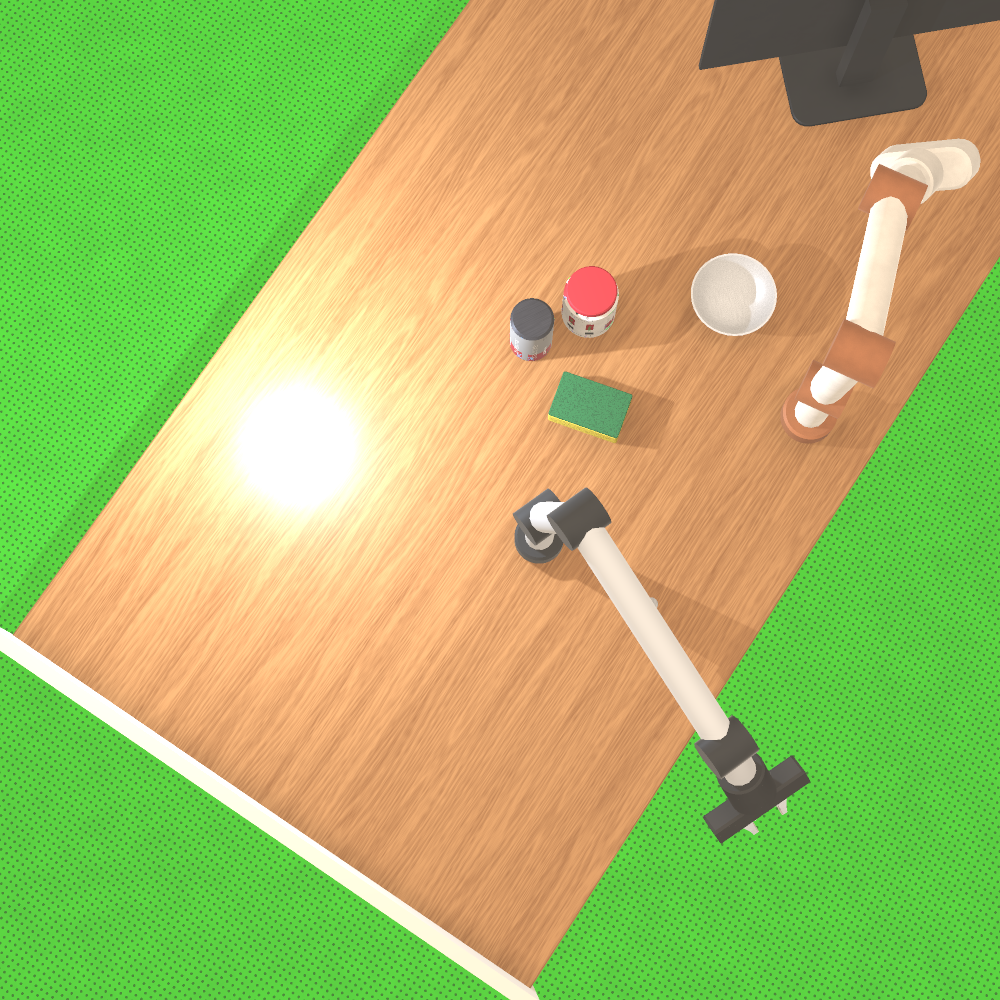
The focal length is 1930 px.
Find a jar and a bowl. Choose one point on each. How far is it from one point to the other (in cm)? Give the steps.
Jar: at (590, 301), depth ≈ 289.7 cm
Bowl: at (733, 294), depth ≈ 301.7 cm
Gap in the image plane ≈ 23.0 cm
Depth gap = 301.7 − 289.7 = 12.0 cm
Distance = √(gap in the image plane² + depth gap²) = √(23.0² + 12.0²) = 25.9 cm
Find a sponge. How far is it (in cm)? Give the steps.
Location: (589, 407)
Edges: (555, 395), (624, 419)
Apparent span = √((624 − 555)² + (419 − 395)²) = 73 px
Physical span ≈ 11.1 cm
Depth = focal length × physical span ÷ apparent span = 1930 × 11.1 ÷ 73 = 293.5 cm
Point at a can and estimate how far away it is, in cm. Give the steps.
Location: (531, 329)
Edges: (510, 329), (552, 329)
Apparent span = 552 − 510 = 42 px
Physical span ≈ 6.3 cm
Depth = focal length × physical span ÷ apparent span = 1930 × 6.3 ÷ 42 = 289.5 cm
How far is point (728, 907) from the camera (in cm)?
375.6
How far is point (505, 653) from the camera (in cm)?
290.7
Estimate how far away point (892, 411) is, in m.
2.984
